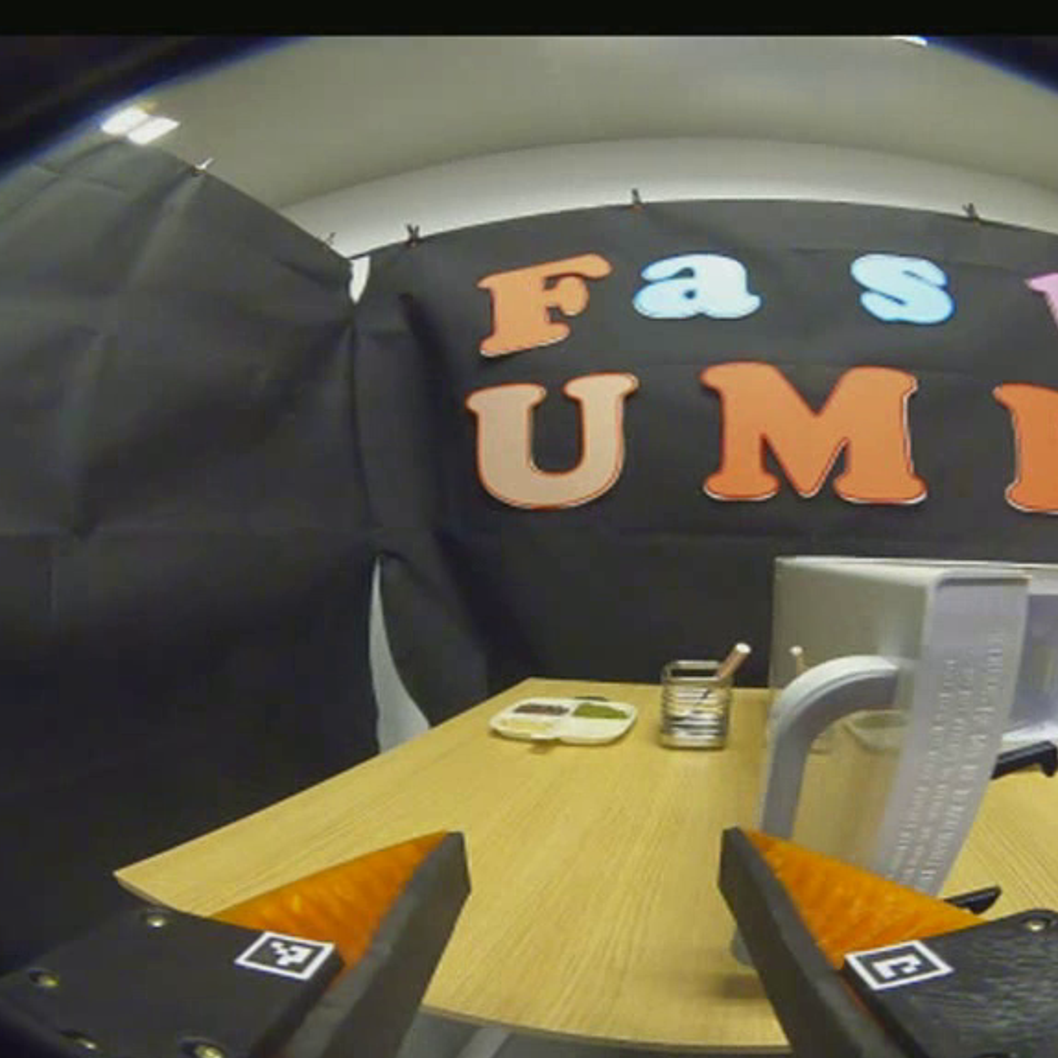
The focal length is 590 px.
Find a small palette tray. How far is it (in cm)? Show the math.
Location: (564, 719)
Opposite edges: (493, 716), (635, 723)
Size in the image = √((635 − 493)² + (723 − 716)²) = 142 px
Real size ≈ 18.4 cm
Depth = focal length × real size ÷ size in the image = 590 × 18.4 ÷ 142 = 76.5 cm
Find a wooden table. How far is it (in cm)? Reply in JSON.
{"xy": [553, 859], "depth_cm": 40.8}
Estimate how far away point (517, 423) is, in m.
1.059
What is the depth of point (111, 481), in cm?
62.3
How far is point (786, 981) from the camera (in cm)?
8.9
